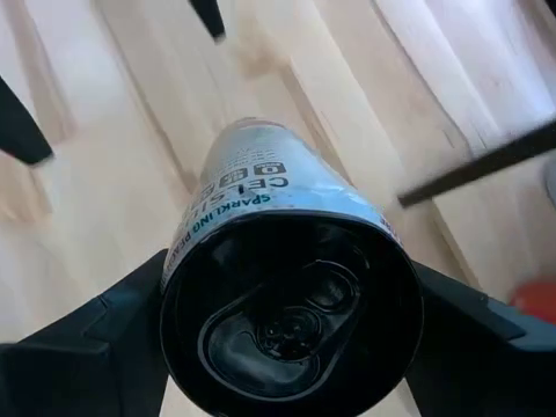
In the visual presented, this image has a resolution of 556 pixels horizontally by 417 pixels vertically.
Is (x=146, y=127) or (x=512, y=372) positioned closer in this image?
(x=512, y=372)

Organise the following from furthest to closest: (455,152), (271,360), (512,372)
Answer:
(455,152) → (271,360) → (512,372)

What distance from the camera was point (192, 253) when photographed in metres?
0.071

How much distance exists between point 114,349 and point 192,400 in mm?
28

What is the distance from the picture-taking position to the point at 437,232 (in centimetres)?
30.1

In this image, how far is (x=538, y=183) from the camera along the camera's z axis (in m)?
0.265

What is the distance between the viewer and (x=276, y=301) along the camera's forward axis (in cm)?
7.9

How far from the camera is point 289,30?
0.313 meters

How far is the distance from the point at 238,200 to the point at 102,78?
27.8 centimetres

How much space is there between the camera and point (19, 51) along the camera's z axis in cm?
29.1

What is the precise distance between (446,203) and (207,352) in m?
0.222

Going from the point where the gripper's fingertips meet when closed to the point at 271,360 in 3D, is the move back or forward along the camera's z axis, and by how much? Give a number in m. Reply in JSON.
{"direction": "back", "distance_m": 0.029}

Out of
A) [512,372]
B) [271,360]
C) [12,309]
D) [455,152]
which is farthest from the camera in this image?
[455,152]

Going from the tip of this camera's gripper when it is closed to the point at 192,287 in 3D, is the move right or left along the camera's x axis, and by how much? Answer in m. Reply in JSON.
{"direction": "left", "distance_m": 0.021}

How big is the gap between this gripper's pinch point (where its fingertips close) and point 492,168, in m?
0.133

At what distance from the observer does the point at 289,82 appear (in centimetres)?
30.7

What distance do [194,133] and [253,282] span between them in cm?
23.8

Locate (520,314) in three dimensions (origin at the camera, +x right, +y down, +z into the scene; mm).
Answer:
(44, 19, 71)

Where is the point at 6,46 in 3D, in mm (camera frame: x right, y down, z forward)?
(-224, -133, 291)

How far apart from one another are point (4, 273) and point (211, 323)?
0.271 meters

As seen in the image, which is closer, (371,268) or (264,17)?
(371,268)

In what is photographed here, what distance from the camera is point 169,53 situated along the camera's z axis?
0.302m

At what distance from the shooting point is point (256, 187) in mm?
77

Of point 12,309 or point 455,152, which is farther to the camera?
point 455,152

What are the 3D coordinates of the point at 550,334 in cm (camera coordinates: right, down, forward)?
(4.4, 2.0, 6.4)

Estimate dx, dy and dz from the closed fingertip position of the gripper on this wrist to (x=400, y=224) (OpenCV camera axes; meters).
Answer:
(0.091, -0.005, 0.189)

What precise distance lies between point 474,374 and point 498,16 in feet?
1.187
